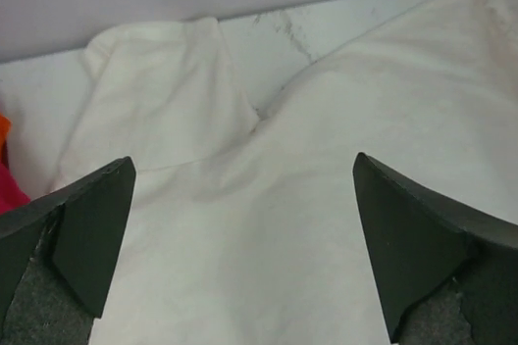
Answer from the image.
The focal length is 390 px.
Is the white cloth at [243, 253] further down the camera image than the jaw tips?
yes

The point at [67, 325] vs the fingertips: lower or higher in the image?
lower

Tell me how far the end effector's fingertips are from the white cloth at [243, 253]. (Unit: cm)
~28.2 centimeters

